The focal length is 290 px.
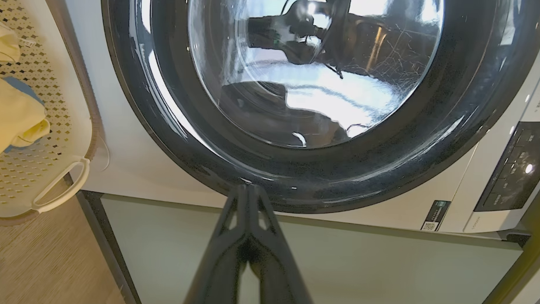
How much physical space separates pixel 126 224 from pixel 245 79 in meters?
0.415

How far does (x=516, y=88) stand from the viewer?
0.321m

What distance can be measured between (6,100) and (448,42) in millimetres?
562

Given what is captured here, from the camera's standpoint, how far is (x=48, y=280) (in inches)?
21.29

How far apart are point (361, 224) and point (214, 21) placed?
0.382m

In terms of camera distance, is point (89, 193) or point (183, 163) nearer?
point (183, 163)

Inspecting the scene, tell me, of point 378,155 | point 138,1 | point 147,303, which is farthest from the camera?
point 147,303

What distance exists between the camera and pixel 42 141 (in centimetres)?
43.3

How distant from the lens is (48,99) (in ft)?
1.362

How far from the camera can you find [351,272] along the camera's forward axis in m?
0.545

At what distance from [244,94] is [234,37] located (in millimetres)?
80

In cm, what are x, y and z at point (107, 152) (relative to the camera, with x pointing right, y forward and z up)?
(-29.3, 49.1, -0.1)

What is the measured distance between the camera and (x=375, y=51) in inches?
14.42

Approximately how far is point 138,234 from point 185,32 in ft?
1.459

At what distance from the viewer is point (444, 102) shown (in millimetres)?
361

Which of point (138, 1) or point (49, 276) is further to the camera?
point (49, 276)

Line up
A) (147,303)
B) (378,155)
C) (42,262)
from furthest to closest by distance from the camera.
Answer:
(147,303)
(42,262)
(378,155)

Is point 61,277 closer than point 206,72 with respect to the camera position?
No

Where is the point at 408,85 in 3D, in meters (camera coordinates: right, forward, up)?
(0.176, 0.374, 0.085)

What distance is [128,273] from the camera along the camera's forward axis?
0.697m

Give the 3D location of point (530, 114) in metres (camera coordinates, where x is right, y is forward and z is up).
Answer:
(0.323, 0.364, 0.046)

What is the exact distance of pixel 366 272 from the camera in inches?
21.19

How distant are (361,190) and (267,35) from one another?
0.250 metres
